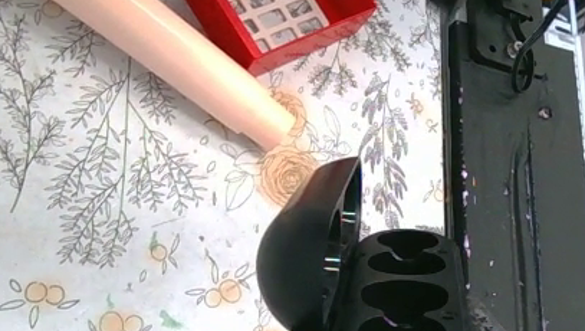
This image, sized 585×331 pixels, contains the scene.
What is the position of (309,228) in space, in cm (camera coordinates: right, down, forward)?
(0.3, 1.1, 10.9)

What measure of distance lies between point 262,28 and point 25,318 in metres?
0.212

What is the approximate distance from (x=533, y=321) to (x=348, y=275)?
335mm

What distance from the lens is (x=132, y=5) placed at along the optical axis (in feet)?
1.132

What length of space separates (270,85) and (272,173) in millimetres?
57

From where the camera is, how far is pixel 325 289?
0.344ft

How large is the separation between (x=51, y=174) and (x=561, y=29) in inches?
16.01

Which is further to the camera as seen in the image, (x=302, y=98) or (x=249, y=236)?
(x=302, y=98)

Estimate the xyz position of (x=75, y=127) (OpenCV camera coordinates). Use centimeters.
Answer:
(-10.9, -1.8, 34.7)

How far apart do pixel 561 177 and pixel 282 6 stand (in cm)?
24.0

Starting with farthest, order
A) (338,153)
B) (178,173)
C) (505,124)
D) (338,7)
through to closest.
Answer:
1. (505,124)
2. (338,7)
3. (338,153)
4. (178,173)

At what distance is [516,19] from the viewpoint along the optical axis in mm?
474

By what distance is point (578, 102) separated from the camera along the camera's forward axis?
0.485 m

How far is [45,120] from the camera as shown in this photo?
1.128 ft

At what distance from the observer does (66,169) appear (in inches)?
13.33

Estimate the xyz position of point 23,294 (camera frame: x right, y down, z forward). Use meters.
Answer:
(-0.124, 0.061, 0.312)

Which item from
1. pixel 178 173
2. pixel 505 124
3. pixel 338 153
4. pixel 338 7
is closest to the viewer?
pixel 178 173

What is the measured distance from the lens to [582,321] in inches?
16.31

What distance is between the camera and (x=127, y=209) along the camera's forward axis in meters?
0.341

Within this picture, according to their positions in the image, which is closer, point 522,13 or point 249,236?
point 249,236

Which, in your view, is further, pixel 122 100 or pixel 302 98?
pixel 302 98

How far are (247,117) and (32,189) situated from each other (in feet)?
0.368

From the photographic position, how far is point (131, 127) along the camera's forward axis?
0.357m
